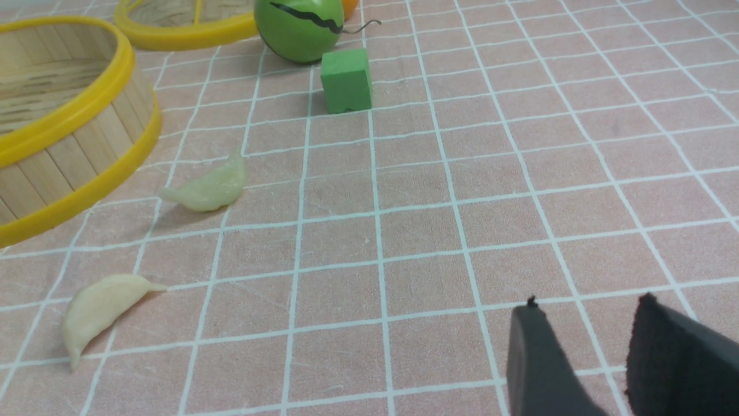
<question>Depth of the steamer near column 70, row 156 from the viewer? (Use "not visible" if it's out of view.)</question>
<answer>I'd estimate 33.8 cm.</answer>
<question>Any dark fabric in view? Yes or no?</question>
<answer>No</answer>
<question>I need the actual distance from pixel column 151, row 173 to pixel column 4, row 210, not the on-screen one.</question>
<answer>It's about 9.1 cm.</answer>
<question>From this vantage point, how far off is pixel column 156, row 335?</question>
<answer>Approximately 27.7 cm.</answer>
